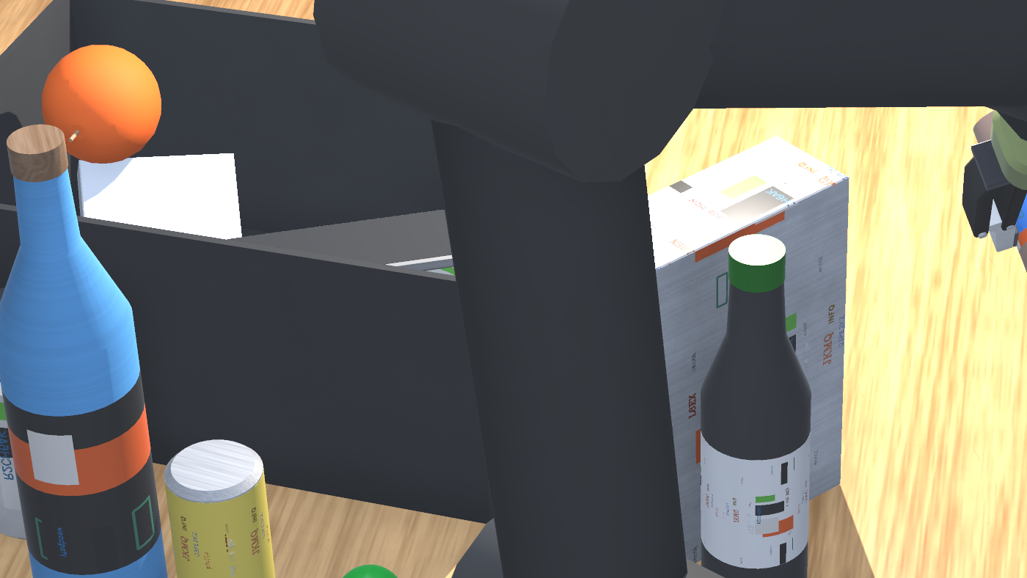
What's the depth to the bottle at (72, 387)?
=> 1.59 metres, roughly.
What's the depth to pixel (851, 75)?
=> 1.22 metres, roughly.
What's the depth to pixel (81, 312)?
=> 1.58 metres, roughly.
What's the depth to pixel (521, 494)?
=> 1.28 metres, roughly.
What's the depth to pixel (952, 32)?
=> 1.24 metres, roughly.
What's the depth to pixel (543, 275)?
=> 1.20 metres, roughly.
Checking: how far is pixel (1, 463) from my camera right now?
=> The camera is 1.72 metres from pixel (1, 463).
